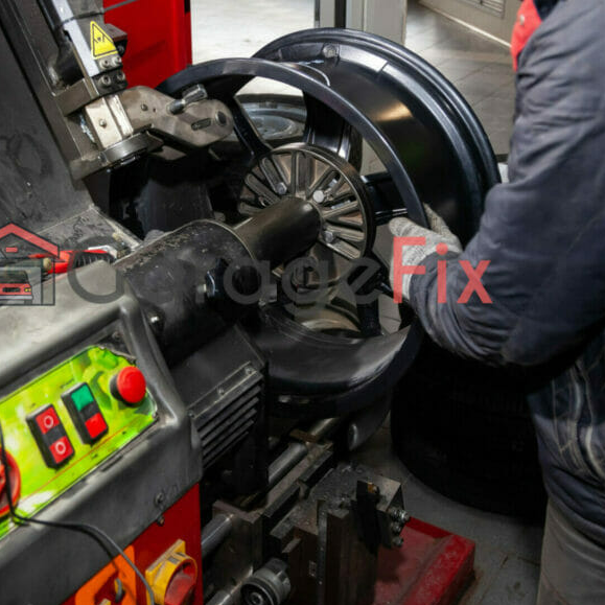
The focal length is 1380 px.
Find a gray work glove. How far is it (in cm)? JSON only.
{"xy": [419, 250], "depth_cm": 170.8}
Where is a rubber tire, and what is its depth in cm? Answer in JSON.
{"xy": [467, 434], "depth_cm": 232.2}
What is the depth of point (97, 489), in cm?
140.1
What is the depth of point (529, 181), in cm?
138.9
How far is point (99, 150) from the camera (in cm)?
173.4
